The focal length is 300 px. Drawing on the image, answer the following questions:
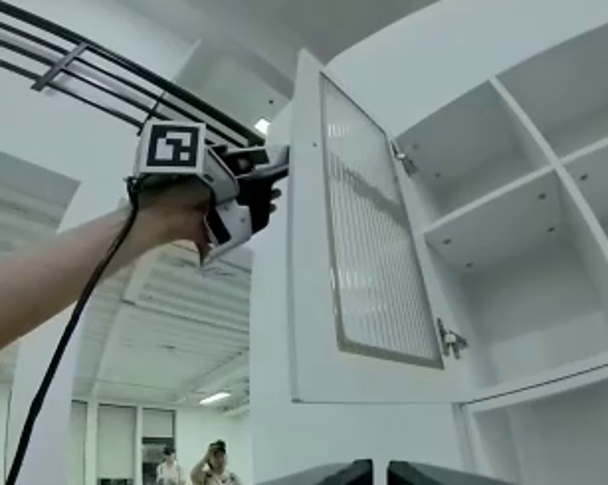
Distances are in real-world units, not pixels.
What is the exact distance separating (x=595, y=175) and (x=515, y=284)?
290 millimetres

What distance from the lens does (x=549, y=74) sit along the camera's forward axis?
1.785ft

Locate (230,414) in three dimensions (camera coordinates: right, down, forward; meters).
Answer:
(-1.776, 3.646, 5.958)

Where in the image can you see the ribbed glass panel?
(361, 248)

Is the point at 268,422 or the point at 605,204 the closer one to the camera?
the point at 605,204

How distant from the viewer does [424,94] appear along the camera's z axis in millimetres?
1198

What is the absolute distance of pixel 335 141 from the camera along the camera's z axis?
1.615 ft

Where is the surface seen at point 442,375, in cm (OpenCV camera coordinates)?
(19.2, 18.3, 36.0)

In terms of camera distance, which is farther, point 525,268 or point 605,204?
point 525,268

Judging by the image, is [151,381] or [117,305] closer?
[117,305]

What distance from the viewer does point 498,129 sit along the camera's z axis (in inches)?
26.65

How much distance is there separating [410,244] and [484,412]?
0.32 metres

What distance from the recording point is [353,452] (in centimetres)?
76.2

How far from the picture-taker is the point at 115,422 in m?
5.43

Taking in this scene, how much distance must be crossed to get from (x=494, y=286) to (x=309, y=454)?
0.85 metres

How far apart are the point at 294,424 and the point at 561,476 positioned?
93.6 centimetres

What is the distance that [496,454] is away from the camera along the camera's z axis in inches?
12.79

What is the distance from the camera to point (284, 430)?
1063 mm
